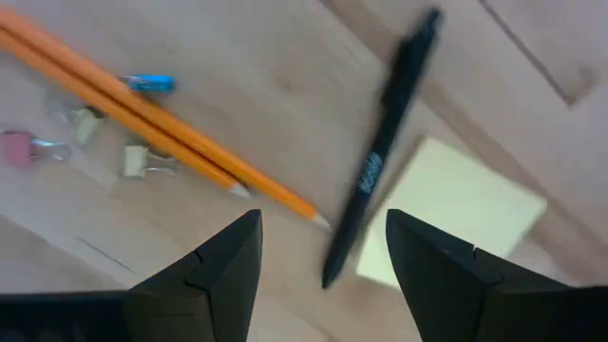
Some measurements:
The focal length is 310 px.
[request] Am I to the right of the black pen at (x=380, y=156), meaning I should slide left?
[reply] no
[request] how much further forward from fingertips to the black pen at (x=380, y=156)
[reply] Projected onto the approach axis, the distance from the fingertips to the black pen at (x=380, y=156) comes to 4.8 centimetres.
